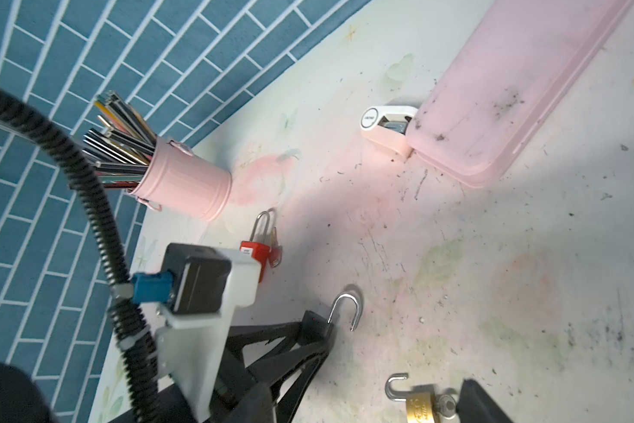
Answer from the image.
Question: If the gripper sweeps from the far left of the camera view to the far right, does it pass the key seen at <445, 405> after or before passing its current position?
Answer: after

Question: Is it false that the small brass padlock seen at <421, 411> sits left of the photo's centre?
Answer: yes

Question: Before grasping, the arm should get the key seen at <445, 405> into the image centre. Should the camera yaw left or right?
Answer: right

